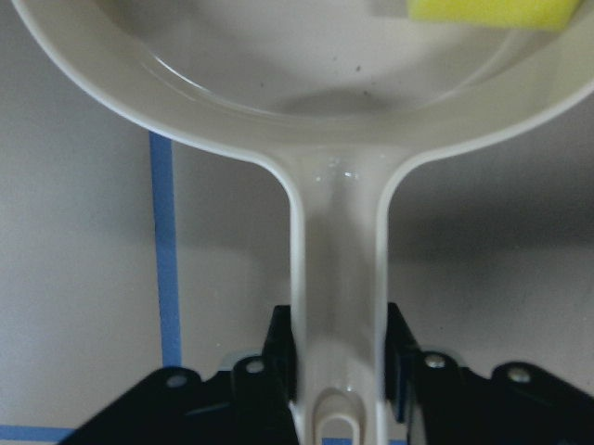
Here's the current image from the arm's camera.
- farther from camera: the point at (351, 423) than the point at (131, 349)?
- no
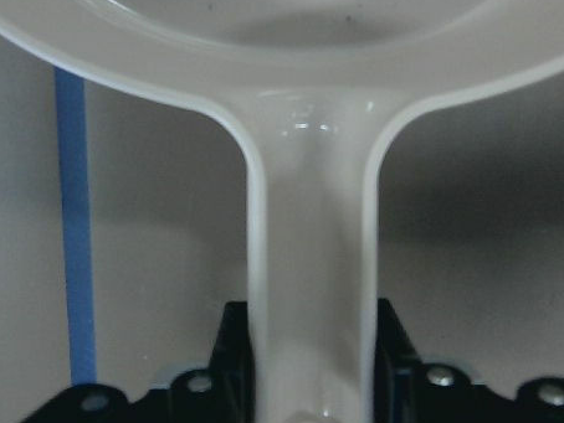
- farther from camera: the point at (321, 179) than the point at (511, 227)?
- no
